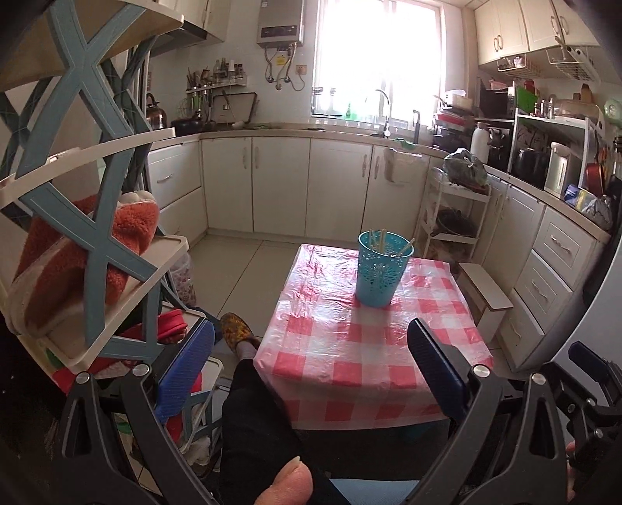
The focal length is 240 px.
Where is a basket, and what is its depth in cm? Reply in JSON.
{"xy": [379, 276], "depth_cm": 52.6}
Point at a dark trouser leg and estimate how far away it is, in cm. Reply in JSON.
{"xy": [260, 441], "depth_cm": 29.5}
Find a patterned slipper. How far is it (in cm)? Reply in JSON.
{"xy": [236, 330], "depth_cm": 86.8}
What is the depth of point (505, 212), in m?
0.96
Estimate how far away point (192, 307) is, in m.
1.07
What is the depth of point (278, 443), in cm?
30.2
